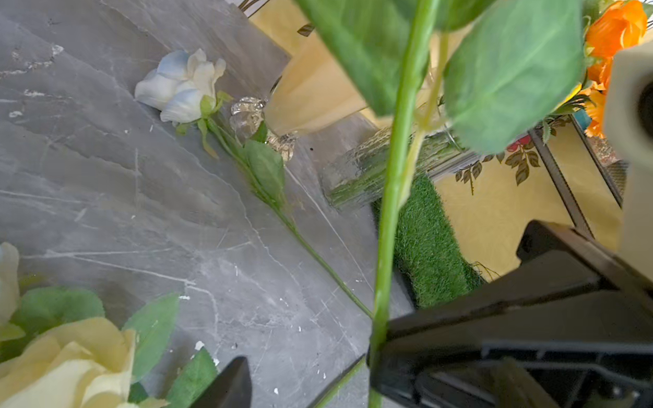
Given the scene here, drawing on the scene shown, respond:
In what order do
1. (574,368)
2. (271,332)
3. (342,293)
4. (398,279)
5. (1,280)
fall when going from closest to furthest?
(574,368), (1,280), (271,332), (342,293), (398,279)

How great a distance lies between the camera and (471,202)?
0.871 meters

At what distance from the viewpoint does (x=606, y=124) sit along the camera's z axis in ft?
0.333

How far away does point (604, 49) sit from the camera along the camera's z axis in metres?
0.336

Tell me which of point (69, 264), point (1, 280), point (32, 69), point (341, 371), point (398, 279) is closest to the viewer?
point (1, 280)

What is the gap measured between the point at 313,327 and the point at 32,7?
36.1 cm

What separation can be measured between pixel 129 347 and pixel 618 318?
191 mm

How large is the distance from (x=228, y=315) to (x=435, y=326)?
253 mm

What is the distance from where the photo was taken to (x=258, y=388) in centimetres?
31.8

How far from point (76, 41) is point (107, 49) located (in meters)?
0.023

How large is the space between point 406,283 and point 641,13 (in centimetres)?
44.8

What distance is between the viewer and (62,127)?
0.924 ft

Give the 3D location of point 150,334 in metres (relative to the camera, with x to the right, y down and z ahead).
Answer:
(-0.108, 0.076, 0.241)

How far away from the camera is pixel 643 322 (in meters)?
0.089

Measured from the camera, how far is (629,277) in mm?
108

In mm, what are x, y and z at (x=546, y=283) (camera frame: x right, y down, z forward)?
(73, 25, 109)

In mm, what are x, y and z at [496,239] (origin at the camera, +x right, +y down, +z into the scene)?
(412, 79, 803)

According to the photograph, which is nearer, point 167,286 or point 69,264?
point 69,264

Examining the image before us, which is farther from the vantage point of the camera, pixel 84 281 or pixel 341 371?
pixel 341 371

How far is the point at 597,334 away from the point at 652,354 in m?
0.012

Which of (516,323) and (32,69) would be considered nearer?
(516,323)

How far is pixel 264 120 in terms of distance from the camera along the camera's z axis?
0.412 metres

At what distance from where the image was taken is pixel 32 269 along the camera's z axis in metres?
0.239
